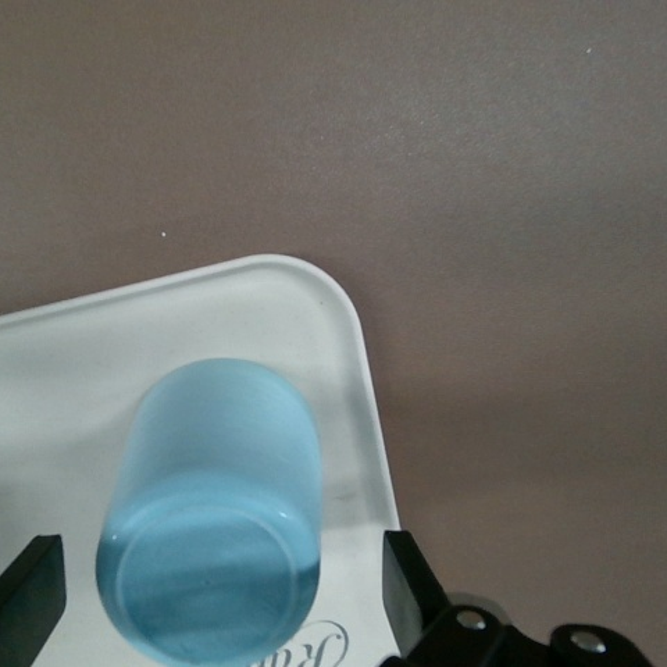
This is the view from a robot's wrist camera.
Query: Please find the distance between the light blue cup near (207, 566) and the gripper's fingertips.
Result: About 0.036 m straight-line.
